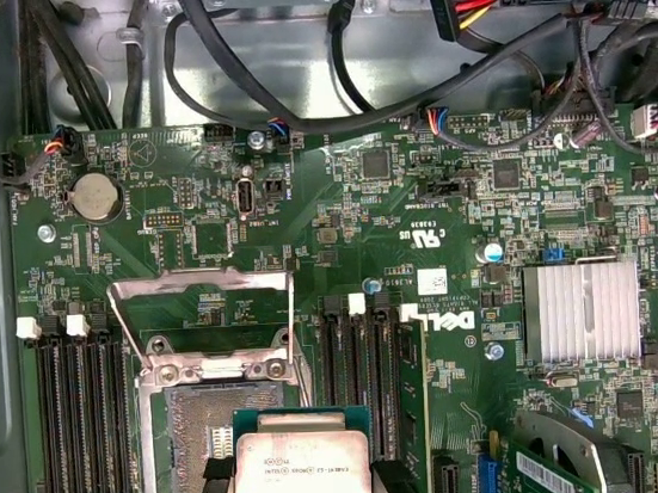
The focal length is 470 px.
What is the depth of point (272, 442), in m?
0.143
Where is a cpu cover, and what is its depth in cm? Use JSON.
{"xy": [214, 368], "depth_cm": 20.1}
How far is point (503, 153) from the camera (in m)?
0.208
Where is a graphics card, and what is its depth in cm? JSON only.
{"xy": [575, 479], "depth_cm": 14.8}
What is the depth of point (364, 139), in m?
0.208
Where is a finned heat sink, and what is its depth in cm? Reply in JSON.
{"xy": [580, 313], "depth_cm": 19.9}
